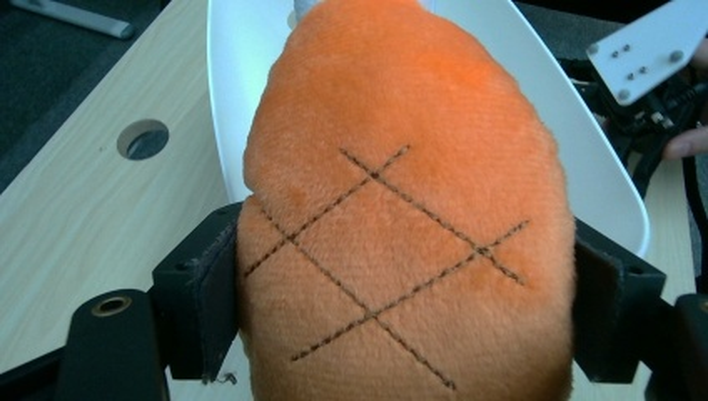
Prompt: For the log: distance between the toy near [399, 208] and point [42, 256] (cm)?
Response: Roughly 35.6 centimeters.

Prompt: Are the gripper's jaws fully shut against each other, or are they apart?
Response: The jaws are apart, with one on each side of the plush item.

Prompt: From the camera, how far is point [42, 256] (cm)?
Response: 29.7 centimeters.

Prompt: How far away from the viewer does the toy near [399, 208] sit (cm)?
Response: Around 6.5 centimeters.

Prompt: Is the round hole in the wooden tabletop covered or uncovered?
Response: The round hole is uncovered.

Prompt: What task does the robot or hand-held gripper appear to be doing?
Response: It seems to be picking up a soft orange plush item from a white container or placing it there.

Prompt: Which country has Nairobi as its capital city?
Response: Nairobi is the capital of Kenya.

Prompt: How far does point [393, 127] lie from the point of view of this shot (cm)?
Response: It's about 6.6 centimeters away.

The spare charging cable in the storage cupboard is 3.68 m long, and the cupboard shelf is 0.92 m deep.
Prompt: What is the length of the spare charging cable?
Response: 3.68 m

